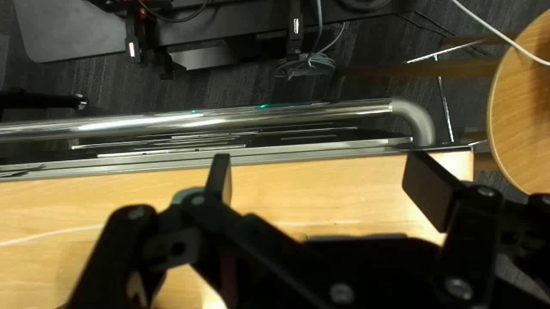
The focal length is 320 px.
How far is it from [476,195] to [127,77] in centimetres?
130.6

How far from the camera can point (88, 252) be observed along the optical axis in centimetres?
38.1

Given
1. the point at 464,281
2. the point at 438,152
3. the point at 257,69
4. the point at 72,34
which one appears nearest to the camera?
the point at 464,281

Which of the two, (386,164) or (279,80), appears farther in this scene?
(279,80)

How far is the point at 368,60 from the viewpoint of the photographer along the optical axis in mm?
1215

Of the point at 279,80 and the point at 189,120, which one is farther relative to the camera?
the point at 279,80

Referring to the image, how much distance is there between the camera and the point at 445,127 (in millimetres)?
1195

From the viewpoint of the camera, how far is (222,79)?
118.6cm

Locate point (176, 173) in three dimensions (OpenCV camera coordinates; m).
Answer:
(-0.116, 0.020, 0.368)

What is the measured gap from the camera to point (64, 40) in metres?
0.539

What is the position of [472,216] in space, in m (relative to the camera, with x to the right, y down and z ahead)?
(0.057, 0.017, 0.091)

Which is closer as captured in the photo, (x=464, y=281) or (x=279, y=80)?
(x=464, y=281)

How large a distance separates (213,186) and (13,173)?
0.401m

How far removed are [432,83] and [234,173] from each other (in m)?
1.065

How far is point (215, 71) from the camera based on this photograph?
3.884 ft

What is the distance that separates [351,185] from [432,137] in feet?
0.396

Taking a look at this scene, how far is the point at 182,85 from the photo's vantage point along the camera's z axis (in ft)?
3.928

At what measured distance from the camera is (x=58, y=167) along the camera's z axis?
0.391 m

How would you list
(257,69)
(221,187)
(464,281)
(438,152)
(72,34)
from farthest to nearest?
(257,69)
(72,34)
(438,152)
(221,187)
(464,281)

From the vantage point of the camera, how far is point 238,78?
1.182m

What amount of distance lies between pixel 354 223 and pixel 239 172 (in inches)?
5.67

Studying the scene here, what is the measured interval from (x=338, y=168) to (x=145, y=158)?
0.231 m

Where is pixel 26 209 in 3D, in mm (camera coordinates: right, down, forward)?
(-302, 65, 384)
